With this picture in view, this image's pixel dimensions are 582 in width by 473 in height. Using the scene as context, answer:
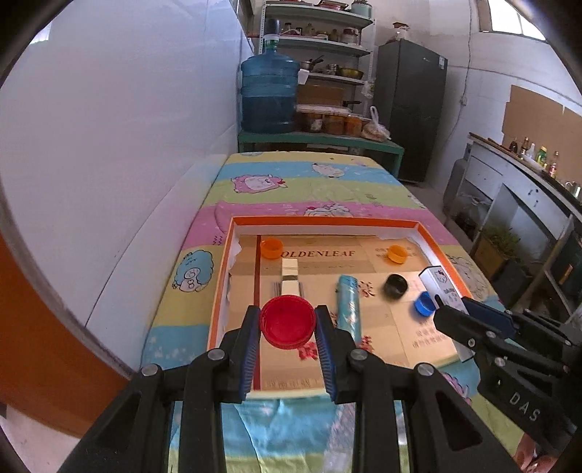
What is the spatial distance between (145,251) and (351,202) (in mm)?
377

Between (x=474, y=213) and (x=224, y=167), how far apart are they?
5.134 feet

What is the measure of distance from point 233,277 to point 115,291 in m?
0.135

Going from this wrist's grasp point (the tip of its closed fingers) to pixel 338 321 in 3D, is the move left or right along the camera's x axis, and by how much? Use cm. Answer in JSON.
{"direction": "right", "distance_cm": 4.9}

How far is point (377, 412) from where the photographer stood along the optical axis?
1.81 inches

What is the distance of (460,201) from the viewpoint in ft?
3.951

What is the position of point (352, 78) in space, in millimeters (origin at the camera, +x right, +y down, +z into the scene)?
(562, -1547, 1473)

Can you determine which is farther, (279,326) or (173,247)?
(173,247)

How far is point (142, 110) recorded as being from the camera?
167 mm

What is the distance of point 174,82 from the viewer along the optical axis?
22.2 centimetres

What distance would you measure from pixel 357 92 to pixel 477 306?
2.301 metres

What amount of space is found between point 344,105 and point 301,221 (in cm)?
204.6

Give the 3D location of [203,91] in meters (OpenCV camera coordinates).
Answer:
(-0.179, -0.341, 0.353)

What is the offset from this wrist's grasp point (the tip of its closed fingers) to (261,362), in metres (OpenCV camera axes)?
(-0.024, 0.065, 0.054)

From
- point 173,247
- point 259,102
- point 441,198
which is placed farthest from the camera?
point 441,198

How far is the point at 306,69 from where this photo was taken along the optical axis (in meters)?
1.462

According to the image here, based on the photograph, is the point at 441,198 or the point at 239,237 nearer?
the point at 239,237

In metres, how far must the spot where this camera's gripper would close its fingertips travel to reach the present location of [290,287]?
0.095

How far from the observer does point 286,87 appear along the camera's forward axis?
2.599 feet

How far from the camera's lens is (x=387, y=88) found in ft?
4.745

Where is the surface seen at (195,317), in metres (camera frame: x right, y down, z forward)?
(-0.099, 0.068, 0.217)

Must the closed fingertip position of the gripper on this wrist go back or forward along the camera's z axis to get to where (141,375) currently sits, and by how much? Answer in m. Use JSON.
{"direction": "back", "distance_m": 0.074}

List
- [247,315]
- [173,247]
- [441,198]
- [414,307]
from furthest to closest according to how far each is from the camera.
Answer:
1. [441,198]
2. [173,247]
3. [414,307]
4. [247,315]

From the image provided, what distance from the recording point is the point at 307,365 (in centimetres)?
18.5

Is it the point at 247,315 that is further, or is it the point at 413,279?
the point at 413,279

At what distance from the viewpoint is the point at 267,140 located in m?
0.902

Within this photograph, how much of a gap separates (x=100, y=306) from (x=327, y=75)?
2.134m
